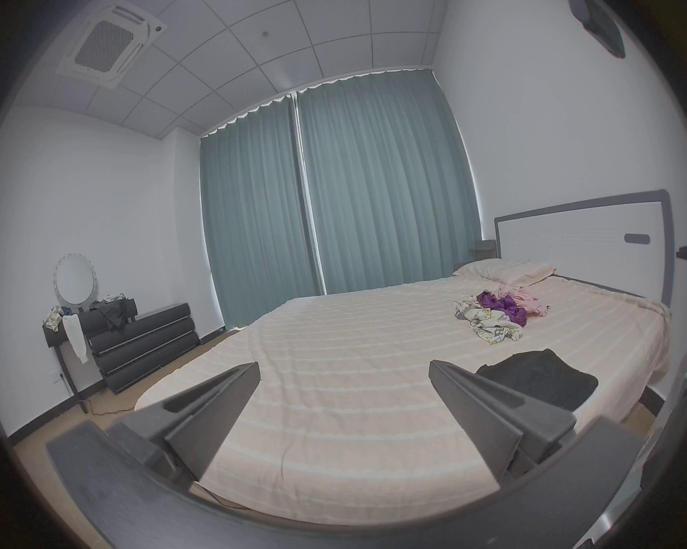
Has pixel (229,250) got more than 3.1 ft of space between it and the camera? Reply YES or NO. YES
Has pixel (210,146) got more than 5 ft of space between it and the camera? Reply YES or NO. YES
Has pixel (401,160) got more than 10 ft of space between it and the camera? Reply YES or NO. NO
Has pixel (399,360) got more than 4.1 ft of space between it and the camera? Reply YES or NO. NO
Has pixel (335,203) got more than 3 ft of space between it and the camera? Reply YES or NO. YES
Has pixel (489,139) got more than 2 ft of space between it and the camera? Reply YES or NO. YES
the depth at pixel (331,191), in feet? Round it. 6
